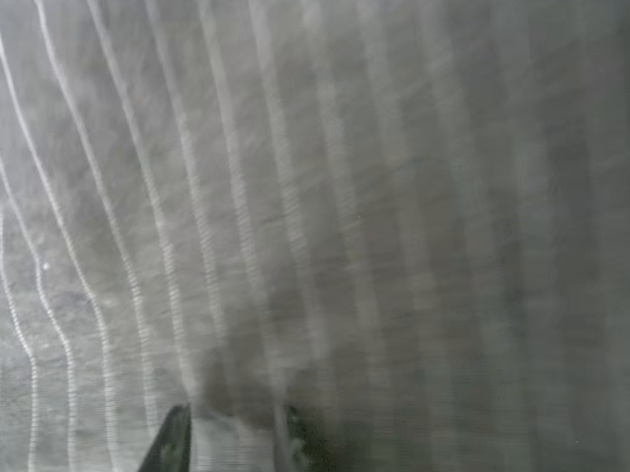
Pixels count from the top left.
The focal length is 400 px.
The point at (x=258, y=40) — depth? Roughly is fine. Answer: 3 inches
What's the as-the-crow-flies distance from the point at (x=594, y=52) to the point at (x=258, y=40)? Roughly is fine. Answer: 2 inches
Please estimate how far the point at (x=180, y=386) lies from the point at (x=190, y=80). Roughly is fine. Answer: 3 inches
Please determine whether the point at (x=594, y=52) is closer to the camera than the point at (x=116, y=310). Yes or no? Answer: yes
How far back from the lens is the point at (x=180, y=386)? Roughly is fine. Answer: 4 inches
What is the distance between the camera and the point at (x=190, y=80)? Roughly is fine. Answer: 3 inches
